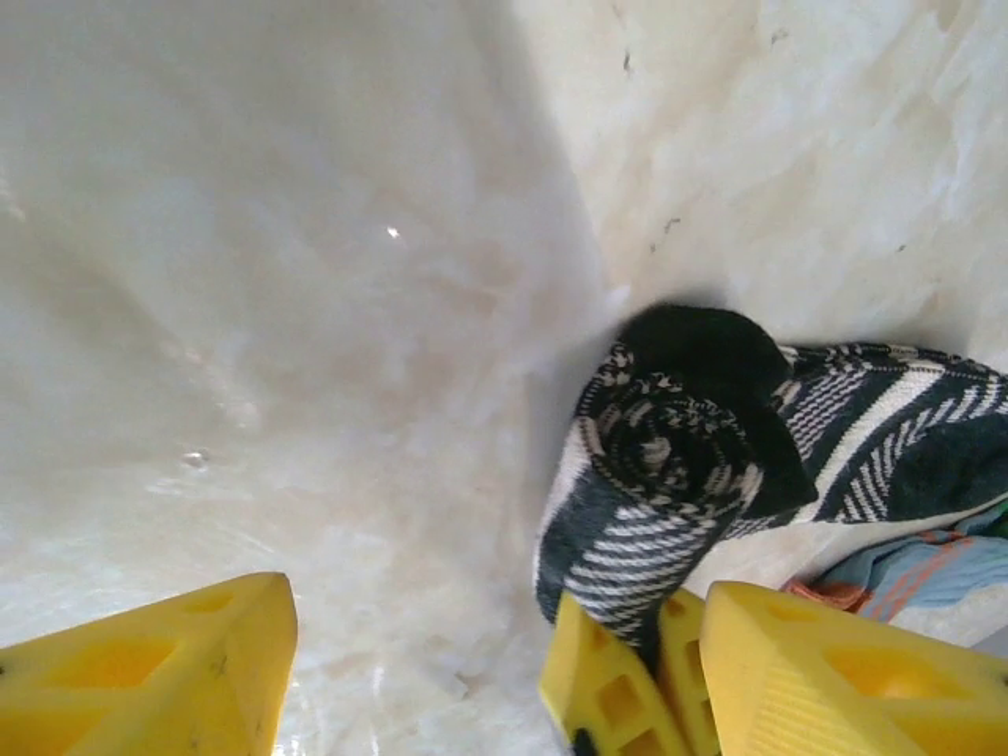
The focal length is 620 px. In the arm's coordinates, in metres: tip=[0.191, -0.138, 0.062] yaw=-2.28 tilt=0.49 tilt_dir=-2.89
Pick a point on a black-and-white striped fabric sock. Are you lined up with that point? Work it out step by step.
Black-and-white striped fabric sock: pixel (662, 457)
Going straight down, the gripper lands at: (399, 396)
Offset right in the image ≈ 0.047 m
Offset up in the image ≈ -0.010 m
Image right, in the arm's axes = (cos(yaw), sin(yaw)) = (cos(-2.28), sin(-2.28)) = (-0.651, -0.759)
Image up, in the arm's axes = (-sin(yaw), cos(yaw)) = (0.759, -0.651)
Move = offset right × image right + offset up × image up = 0.047 × (-0.651, -0.759) + (-0.010) × (0.759, -0.651) = (-0.038, -0.029) m
Goal = tip + move = (0.191, -0.138) + (-0.038, -0.029) = (0.153, -0.167) m
Length of the move = √((-0.038)² + (-0.029)²) = 0.048 m
Lined up (within 0.02 m)? 0.048 ≥ 0.02, so no
